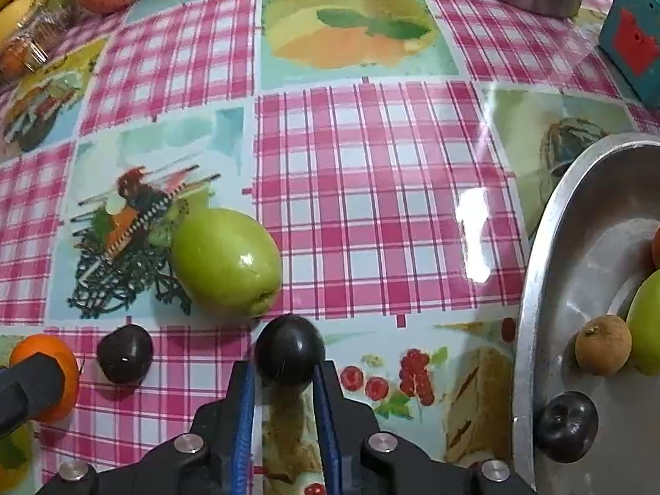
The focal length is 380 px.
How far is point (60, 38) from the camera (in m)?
0.269
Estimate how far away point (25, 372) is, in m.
0.103
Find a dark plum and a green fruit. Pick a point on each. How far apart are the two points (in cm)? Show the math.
Dark plum: at (288, 348), depth ≈ 13.0 cm
Green fruit: at (227, 263), depth ≈ 13.1 cm
Offset across the image ≈ 3.7 cm
Depth offset = 13.1 − 13.0 = 0.1 cm
Distance = √(offset across the image² + depth offset²) = √(3.7² + 0.1²) = 3.7 cm
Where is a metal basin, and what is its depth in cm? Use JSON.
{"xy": [543, 248], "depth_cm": 11.0}
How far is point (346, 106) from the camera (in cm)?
17.9
